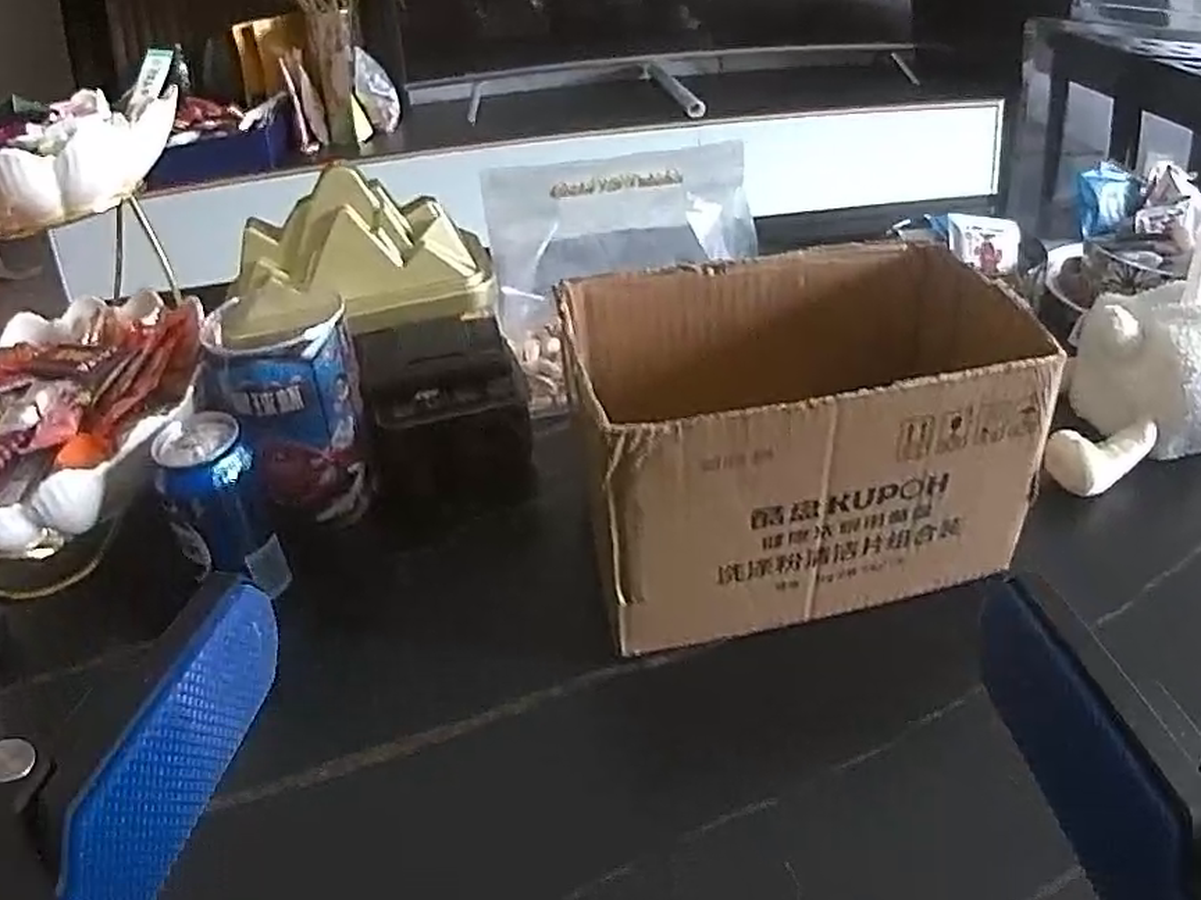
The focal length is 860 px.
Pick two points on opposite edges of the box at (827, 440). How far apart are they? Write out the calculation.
Physical span ≈ 20.5 cm
Edges: (796, 255), (856, 608)
Span in the image = √((856 − 796)² + (608 − 255)²) = 358 px
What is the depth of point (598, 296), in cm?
48.1
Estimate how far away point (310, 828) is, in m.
0.332
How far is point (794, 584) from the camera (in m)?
0.417
